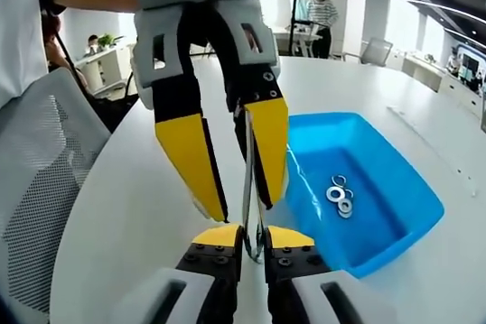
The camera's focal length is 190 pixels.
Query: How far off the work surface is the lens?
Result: roughly 153 millimetres
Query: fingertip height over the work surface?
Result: roughly 29 millimetres
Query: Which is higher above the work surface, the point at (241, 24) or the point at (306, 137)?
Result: the point at (241, 24)
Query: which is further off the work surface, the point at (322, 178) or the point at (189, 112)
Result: the point at (189, 112)
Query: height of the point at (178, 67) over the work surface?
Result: roughly 131 millimetres
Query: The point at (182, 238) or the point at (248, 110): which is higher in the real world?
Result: the point at (248, 110)
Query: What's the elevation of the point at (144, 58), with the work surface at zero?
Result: roughly 138 millimetres
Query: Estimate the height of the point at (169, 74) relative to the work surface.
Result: roughly 129 millimetres
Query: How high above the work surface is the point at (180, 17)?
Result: roughly 156 millimetres
